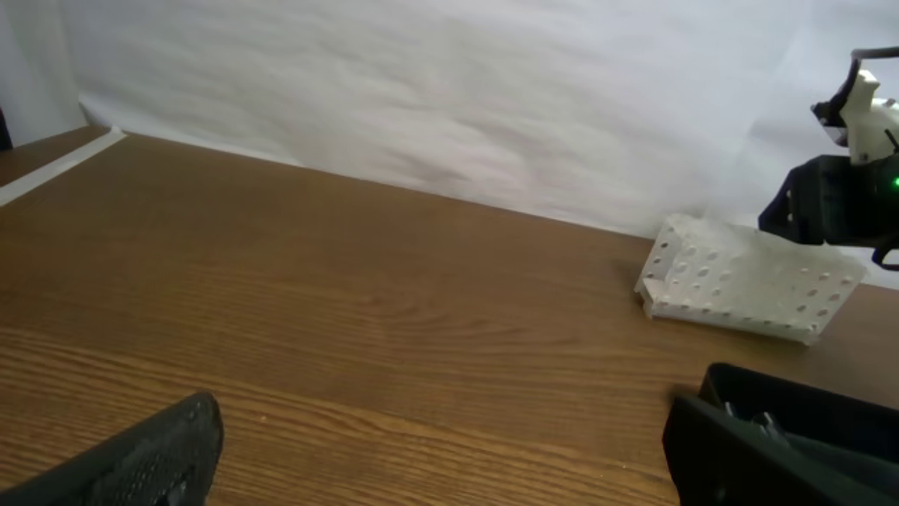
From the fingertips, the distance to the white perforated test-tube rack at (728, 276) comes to 443 mm.
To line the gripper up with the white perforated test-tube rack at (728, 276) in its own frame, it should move 259 mm to the right and 141 mm down.
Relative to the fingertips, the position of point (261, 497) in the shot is lower.
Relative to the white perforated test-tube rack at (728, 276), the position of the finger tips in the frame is lower.
